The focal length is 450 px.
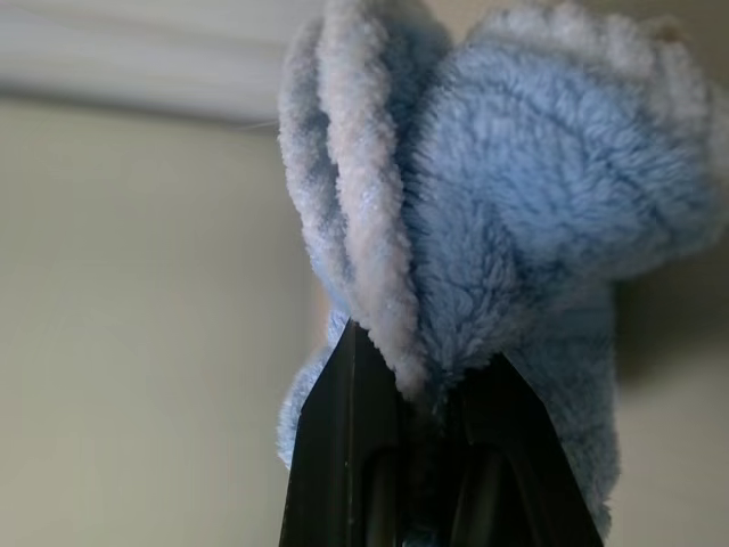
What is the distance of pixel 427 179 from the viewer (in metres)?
0.067

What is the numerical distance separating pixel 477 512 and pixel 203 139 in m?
0.870

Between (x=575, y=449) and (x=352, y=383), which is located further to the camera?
(x=575, y=449)

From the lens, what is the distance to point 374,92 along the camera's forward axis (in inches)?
2.58

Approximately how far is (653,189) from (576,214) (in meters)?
0.010

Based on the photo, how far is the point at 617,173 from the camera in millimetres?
61

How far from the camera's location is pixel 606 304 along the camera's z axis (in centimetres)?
8.2

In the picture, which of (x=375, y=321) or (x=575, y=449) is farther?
(x=575, y=449)

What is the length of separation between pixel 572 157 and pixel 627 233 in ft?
0.045

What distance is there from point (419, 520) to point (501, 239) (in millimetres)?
42

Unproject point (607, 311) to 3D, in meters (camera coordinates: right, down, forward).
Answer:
(0.046, 0.007, 0.083)

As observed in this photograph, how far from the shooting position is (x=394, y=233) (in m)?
0.063

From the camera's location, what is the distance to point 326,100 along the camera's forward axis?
0.226ft

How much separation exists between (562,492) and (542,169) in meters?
0.044

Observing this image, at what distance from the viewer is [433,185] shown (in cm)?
6.6

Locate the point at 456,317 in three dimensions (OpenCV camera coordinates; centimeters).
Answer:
(1.4, 0.6, 6.4)

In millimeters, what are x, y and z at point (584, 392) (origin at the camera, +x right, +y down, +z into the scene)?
(43, 23, 84)

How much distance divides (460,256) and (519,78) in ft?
0.091

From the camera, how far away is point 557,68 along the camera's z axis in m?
0.063

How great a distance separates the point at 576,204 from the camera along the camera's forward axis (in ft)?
0.207
